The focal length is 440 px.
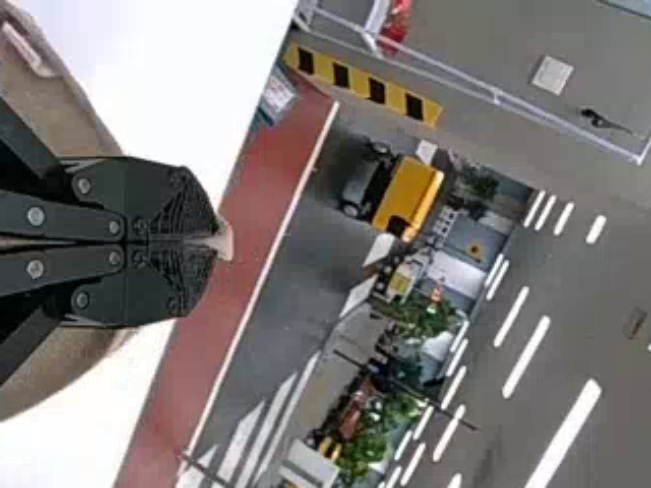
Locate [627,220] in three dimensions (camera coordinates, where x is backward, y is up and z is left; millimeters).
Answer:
(-2105, 119, -1540)

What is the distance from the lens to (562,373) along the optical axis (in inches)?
172.56

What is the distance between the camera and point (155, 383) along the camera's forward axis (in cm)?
259.1

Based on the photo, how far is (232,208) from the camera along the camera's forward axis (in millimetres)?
2487

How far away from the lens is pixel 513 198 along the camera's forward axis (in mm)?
13877

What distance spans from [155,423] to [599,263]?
15.724 feet

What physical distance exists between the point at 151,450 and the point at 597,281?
460.7 centimetres

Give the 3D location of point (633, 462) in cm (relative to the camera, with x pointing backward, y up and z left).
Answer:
(-255.8, -136.4, -191.4)

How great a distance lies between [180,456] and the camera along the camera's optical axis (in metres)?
3.336

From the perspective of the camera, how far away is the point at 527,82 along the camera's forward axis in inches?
69.22

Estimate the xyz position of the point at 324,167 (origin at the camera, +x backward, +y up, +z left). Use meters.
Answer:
(-3.449, 0.594, 0.000)

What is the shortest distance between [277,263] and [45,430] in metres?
2.952

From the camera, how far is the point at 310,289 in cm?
468.9

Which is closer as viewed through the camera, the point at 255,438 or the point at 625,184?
the point at 625,184

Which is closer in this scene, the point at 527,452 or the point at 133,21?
the point at 133,21

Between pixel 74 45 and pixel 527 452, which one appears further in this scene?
pixel 527 452

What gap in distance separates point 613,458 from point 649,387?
0.539 meters

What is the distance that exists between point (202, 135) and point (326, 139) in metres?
2.744

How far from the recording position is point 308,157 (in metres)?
3.065

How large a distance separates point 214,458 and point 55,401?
422.4 centimetres

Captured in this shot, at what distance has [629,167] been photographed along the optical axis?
5.406 feet

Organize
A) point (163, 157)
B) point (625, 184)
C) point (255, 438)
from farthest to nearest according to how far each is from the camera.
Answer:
point (255, 438)
point (625, 184)
point (163, 157)

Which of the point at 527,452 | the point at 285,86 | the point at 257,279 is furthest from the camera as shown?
the point at 527,452
